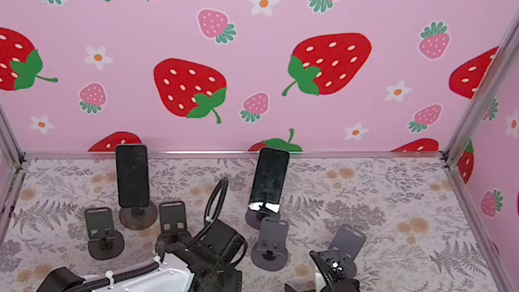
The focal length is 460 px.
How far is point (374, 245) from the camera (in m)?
1.06
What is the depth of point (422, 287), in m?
0.99
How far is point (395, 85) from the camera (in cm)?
111.0
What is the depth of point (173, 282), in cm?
62.7
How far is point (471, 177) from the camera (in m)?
1.20
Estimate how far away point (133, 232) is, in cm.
108.2
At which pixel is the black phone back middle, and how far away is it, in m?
(133, 191), 1.023 m
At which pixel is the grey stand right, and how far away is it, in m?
(346, 243), 0.951 m
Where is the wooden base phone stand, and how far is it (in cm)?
(132, 217), 110.1 cm
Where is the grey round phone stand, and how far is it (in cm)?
(105, 243), 105.5 cm
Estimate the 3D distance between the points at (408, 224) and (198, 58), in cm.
63.4
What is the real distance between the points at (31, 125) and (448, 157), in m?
1.13
